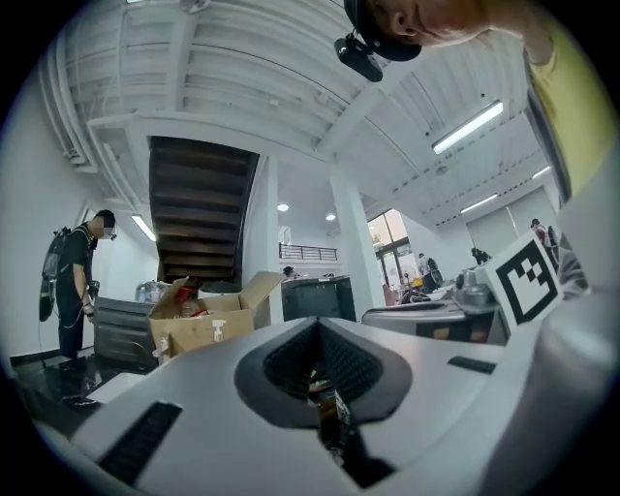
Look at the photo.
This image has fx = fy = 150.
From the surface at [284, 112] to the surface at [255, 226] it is 1.29 m.
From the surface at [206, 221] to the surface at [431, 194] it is 4.42 m.
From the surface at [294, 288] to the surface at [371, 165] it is 2.08 m.
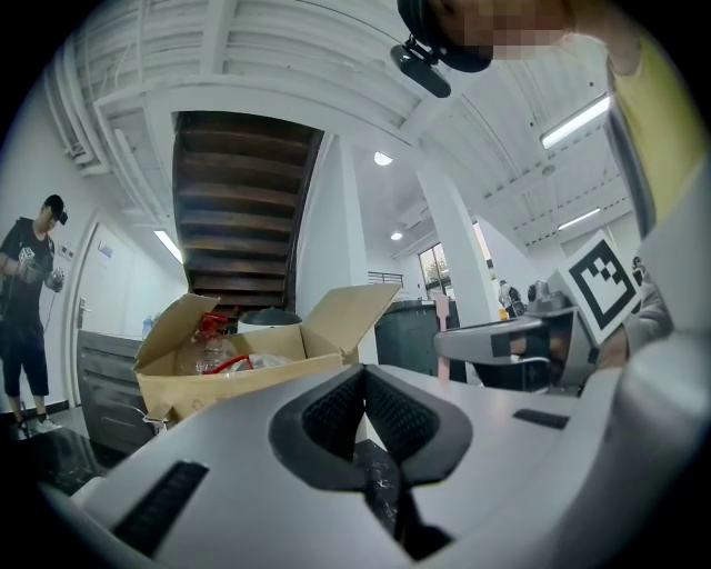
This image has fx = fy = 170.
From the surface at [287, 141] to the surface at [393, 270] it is 5.22 m.
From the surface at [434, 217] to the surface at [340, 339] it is 1.33 m.
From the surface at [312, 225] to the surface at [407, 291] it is 4.68 m.
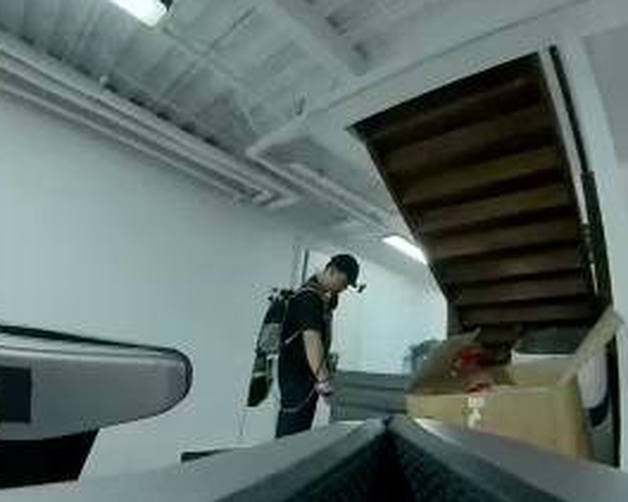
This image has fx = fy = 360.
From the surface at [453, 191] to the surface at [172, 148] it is 2.01 m.
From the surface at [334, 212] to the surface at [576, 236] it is 2.40 m.
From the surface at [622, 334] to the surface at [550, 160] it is 1.34 m.
